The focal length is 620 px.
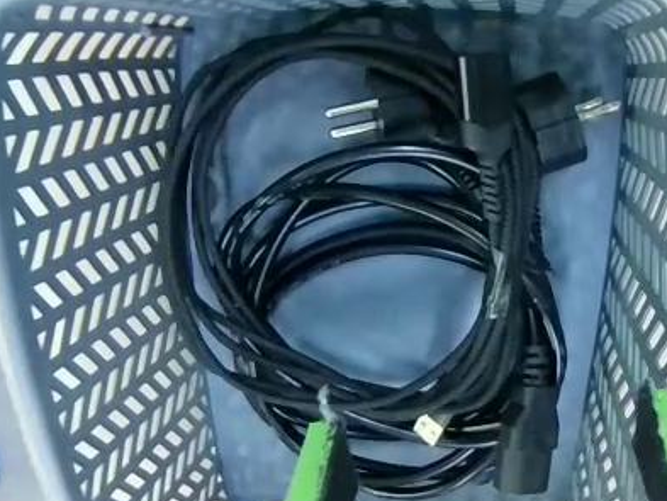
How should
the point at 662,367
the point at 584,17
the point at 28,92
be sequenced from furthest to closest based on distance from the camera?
1. the point at 584,17
2. the point at 28,92
3. the point at 662,367

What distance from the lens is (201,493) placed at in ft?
1.077

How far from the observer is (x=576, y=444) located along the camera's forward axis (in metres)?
0.283

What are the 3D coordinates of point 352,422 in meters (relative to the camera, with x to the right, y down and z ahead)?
(0.008, 0.082, 0.286)

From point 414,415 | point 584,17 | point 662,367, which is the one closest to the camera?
point 662,367

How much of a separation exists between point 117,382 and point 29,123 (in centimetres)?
11.9

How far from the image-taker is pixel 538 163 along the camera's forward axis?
21.2 cm

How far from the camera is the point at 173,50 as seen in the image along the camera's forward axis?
0.269 m

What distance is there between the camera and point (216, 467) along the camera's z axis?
34.3cm

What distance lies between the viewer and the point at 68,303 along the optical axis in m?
0.225

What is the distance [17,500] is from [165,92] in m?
2.158

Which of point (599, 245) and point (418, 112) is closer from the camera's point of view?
point (418, 112)

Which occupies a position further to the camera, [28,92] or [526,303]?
[526,303]

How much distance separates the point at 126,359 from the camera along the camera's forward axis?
261 millimetres

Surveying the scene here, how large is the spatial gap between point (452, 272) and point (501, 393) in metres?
0.061

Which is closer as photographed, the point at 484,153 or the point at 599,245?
the point at 484,153

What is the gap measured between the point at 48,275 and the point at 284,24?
0.141 m

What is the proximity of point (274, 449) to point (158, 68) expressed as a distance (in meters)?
0.210

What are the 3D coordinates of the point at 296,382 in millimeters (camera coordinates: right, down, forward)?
(-18, 61, 283)

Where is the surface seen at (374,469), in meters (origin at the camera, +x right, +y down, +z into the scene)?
(0.019, 0.109, 0.294)

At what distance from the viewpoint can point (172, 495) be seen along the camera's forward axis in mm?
300

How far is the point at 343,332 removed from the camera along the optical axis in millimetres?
297

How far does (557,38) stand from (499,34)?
2.3cm
